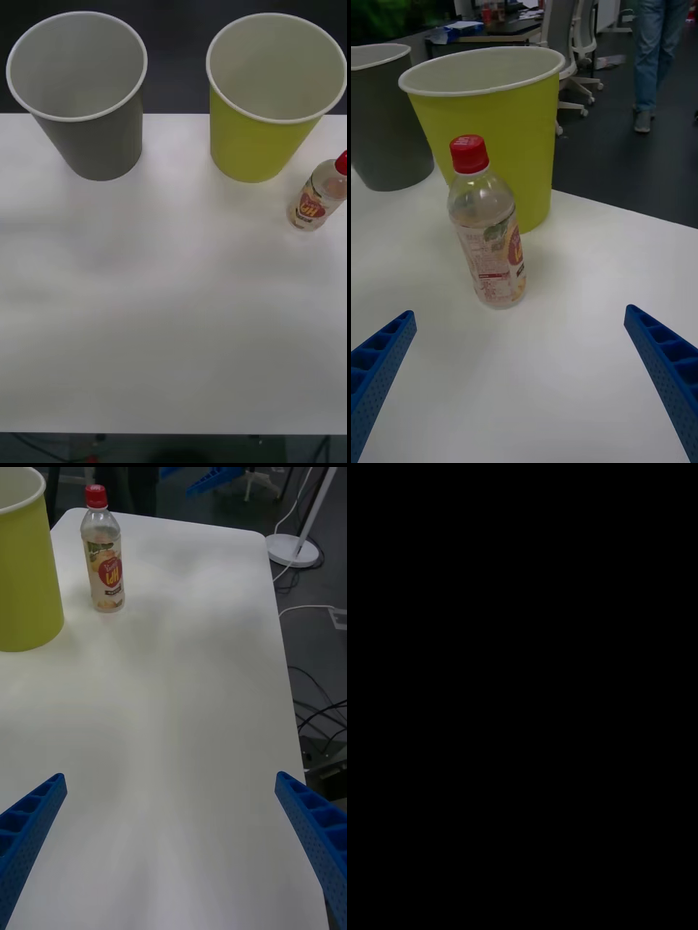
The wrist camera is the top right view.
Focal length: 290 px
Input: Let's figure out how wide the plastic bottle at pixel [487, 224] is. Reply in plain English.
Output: The span of the plastic bottle at pixel [487, 224] from edge to edge is 62 millimeters.
